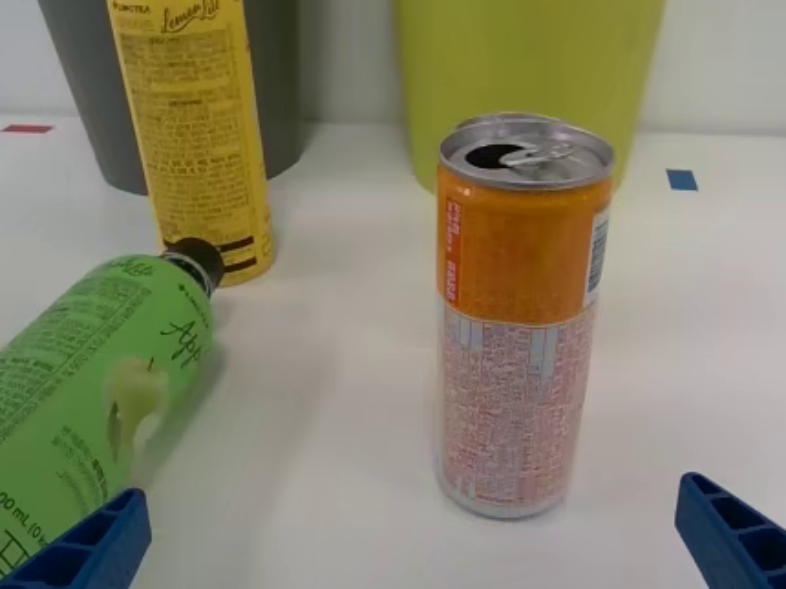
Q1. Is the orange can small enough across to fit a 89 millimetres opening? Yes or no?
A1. Yes

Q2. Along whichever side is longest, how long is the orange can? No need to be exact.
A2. 142 millimetres

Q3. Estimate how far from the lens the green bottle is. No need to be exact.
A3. 237 millimetres

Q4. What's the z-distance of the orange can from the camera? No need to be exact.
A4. 212 millimetres

